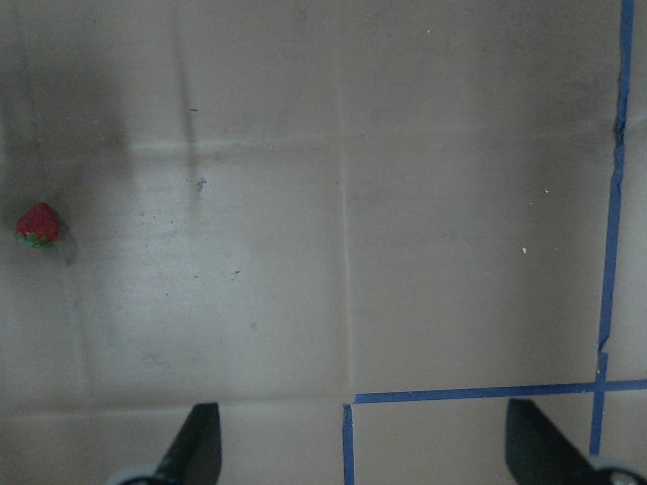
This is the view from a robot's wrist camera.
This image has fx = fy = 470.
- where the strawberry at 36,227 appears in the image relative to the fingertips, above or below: Above.
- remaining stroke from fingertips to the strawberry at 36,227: 24.0 centimeters.
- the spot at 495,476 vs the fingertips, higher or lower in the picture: Lower.
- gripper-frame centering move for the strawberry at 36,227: Left by 25.7 centimeters; up by 4.9 centimeters.
